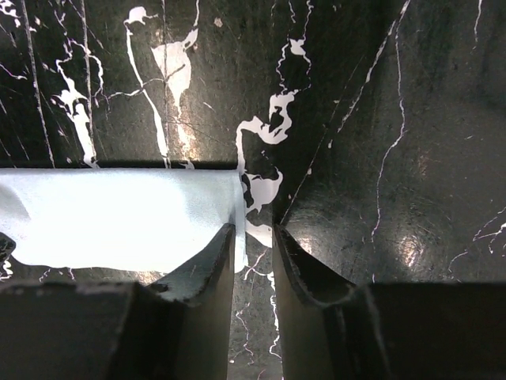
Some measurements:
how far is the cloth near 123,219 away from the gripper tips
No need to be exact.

That's about 7 centimetres.

